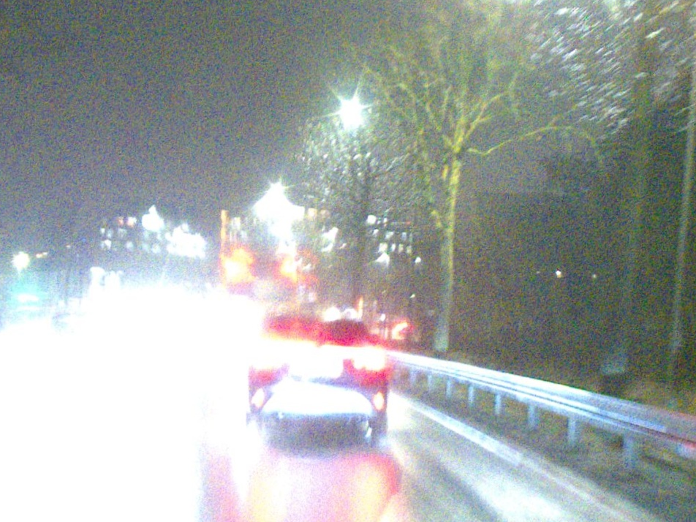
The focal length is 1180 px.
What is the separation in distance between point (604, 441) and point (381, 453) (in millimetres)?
2636

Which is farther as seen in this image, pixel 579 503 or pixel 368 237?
pixel 368 237

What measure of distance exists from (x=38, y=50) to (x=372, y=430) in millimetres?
15930

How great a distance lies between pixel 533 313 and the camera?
41.4m

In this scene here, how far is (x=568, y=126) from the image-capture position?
83.4 feet

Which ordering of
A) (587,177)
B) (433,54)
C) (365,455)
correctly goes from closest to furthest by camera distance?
1. (365,455)
2. (433,54)
3. (587,177)

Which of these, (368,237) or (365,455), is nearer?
(365,455)

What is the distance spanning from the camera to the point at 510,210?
4305cm

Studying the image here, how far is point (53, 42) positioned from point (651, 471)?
19073 millimetres

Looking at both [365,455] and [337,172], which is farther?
[337,172]

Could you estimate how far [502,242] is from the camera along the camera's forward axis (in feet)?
142

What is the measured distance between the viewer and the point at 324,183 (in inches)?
1469

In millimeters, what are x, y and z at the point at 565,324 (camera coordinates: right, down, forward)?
(7743, 2168, 41839)

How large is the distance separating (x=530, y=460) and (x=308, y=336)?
2.79 m

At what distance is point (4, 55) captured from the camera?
25620mm

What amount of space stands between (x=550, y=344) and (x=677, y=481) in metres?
29.9

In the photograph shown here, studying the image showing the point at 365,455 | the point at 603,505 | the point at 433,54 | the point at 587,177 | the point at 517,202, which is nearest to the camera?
the point at 603,505

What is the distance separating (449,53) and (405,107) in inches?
96.6

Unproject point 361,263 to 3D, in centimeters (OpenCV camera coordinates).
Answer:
(43, 8, 3843)

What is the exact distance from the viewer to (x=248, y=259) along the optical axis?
3363cm

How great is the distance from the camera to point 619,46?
47.4 feet

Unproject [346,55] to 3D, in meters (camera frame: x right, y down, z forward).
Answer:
(-0.02, -4.38, 26.63)

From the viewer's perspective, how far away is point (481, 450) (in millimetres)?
13394
